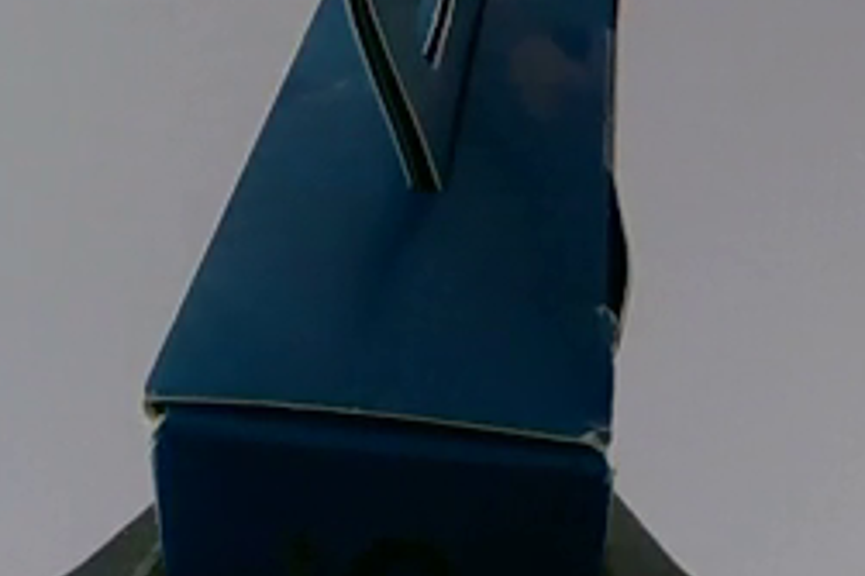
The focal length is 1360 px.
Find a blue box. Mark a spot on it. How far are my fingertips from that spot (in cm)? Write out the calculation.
Where the fingertips would meet: pixel (402, 475), depth ≈ 14.9 cm
Blue box: pixel (380, 381), depth ≈ 9.7 cm
Ahead = object depth − fingertip depth = 9.7 − 14.9 = -5.2 cm
Right of the fingertips ≈ 0.0 cm
Down from the fingertips ≈ -1.3 cm
Straight-line distance = √(ahead² + right² + down²) = √((-5.2)² + 0.0² + (-1.3)²) = 5.4 cm
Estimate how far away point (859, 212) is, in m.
0.66
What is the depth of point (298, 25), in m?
0.66
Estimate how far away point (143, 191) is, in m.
0.70
